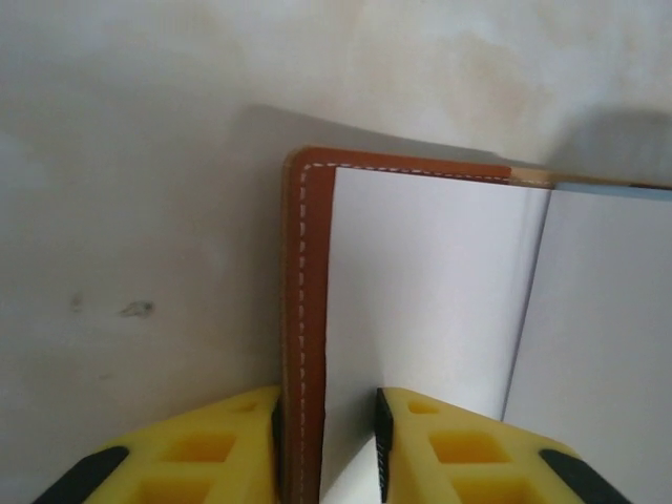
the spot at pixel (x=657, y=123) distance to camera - 12 cm
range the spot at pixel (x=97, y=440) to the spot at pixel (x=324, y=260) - 6 cm
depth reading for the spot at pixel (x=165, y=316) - 8 cm
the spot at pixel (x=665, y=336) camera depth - 9 cm
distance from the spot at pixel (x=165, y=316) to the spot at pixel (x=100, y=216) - 2 cm
